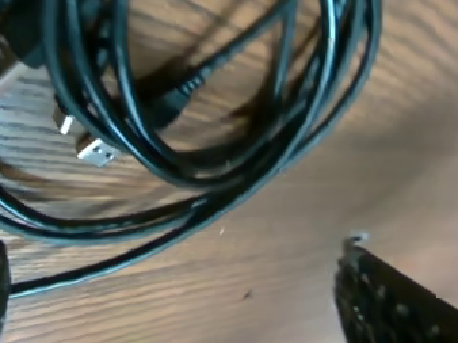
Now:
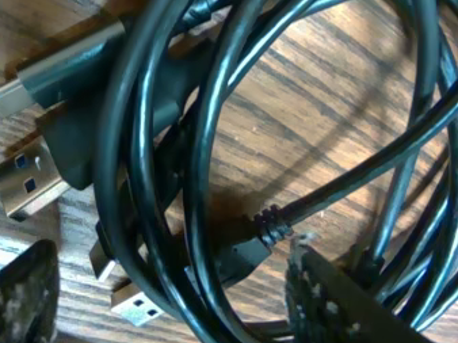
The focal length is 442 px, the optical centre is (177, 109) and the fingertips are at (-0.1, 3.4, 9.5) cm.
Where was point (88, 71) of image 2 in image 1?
out of view
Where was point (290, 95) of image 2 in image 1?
out of view
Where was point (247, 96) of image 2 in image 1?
out of view
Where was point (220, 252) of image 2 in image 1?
[151, 103]
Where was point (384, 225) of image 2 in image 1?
[278, 71]
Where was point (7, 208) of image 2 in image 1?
out of view
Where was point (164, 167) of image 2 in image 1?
[96, 48]
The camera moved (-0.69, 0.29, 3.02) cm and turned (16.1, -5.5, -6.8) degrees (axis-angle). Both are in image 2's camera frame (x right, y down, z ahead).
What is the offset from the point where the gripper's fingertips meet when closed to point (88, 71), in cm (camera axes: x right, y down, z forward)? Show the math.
Match in image 1: out of view, so can't triangulate
Estimated depth ≈ 7.8 cm
Right of the camera = (x − centre x) × depth ÷ focal length = (88 − 177) × 7.8 ÷ 442 = -1.6 cm
Down from the camera = (y − centre y) × depth ÷ focal length = (71 − 109) × 7.8 ÷ 442 = -0.7 cm
From the fingertips = (right, down, depth) − fingertips = (-1.6, -0.7, 7.8) − (-0.1, 3.4, 9.5) = (-1.5, -4.1, -1.7) cm
Is that point where the fingertips would close? no
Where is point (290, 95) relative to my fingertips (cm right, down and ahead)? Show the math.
Match in image 1: out of view, so can't triangulate
Estimated depth ≈ 10.2 cm
Right of the camera = (x − centre x) × depth ÷ focal length = (290 − 177) × 10.2 ÷ 442 = 2.6 cm
Down from the camera = (y − centre y) × depth ÷ focal length = (95 − 109) × 10.2 ÷ 442 = -0.3 cm
From the fingertips = (right, down, depth) − fingertips = (2.6, -0.3, 10.2) − (-0.1, 3.4, 9.5) = (2.7, -3.7, 0.7) cm
Is that point where the fingertips would close? no
